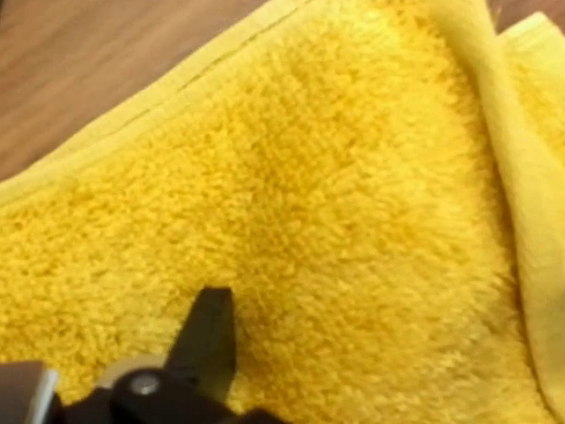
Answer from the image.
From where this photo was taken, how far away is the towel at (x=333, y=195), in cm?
Approx. 17 cm.
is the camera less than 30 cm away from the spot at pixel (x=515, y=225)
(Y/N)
Y.
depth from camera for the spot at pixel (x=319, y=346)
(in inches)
Approx. 6 in.
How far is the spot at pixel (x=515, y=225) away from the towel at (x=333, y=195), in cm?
Approx. 5 cm.
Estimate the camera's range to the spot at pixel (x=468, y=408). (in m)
Approx. 0.16 m.
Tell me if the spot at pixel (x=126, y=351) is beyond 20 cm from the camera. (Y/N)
N.
